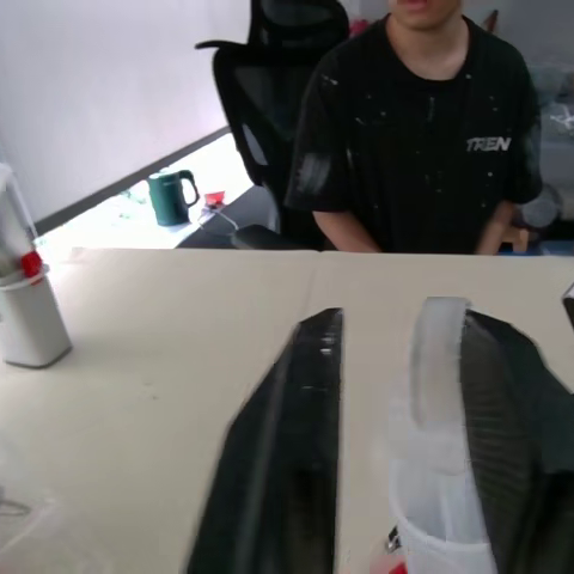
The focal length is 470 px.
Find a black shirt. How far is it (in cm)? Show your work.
Pixel: (416, 118)
Edge pixels: (297, 136), (538, 136)
Apparent size = 538 - 297 = 241 px
True size: about 45.3 cm
Depth = focal length * true size / apparent size = 470 * 45.3 / 241 = 88.3 cm
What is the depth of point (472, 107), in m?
0.840
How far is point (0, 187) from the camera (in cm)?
39.7
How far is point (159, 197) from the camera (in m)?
1.454
